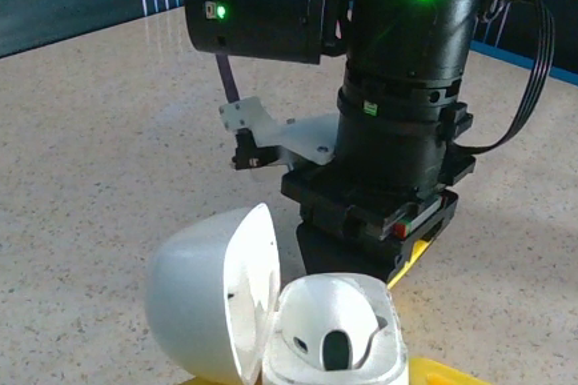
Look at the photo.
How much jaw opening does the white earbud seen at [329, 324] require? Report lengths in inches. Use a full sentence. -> To grasp the white earbud seen at [329, 324], the gripper must open about 0.5 in.
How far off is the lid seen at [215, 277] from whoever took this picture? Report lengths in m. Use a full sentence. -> From the viewpoint of this photo, the lid seen at [215, 277] is 0.064 m away.
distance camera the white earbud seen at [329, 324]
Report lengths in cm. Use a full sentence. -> The estimated depth of the white earbud seen at [329, 324] from the camera is 6.7 cm.
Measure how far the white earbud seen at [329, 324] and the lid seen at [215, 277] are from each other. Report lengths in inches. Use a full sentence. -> The distance separating the white earbud seen at [329, 324] and the lid seen at [215, 277] is roughly 0.6 in.
